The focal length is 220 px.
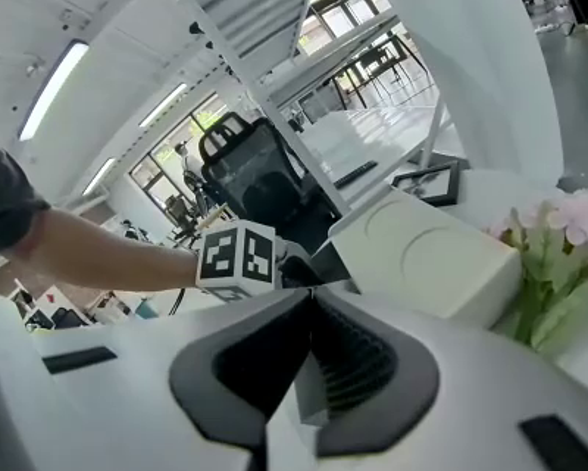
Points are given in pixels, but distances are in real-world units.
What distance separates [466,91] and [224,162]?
119.0cm

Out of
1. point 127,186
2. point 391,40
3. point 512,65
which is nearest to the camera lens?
point 512,65

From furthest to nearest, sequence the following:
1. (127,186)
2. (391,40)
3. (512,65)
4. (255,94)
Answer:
(127,186), (391,40), (255,94), (512,65)

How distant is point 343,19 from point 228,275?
5512 millimetres

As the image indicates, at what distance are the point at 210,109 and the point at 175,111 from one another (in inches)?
28.47

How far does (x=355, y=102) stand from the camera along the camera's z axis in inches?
126.01

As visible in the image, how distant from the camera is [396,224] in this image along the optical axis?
0.295 metres

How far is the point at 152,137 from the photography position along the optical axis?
3829 mm

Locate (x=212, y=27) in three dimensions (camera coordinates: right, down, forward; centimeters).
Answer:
(-22.5, -50.1, 38.8)

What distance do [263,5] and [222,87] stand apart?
3.563 meters

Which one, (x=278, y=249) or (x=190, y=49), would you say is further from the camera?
(x=190, y=49)

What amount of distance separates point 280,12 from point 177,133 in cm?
387.1

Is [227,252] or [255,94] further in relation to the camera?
[255,94]

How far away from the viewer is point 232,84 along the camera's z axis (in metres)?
3.545

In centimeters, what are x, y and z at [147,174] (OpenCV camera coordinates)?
(-312.6, -113.7, 418.8)

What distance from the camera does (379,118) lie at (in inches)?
41.88

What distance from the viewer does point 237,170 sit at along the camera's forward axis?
1222 mm

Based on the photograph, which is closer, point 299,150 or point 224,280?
point 224,280

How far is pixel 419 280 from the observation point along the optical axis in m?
0.213

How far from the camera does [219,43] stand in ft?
1.348

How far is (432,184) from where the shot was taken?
0.382 metres

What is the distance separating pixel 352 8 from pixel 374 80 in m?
2.219

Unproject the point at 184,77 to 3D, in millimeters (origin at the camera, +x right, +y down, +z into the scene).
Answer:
(-2071, -2695, 3140)
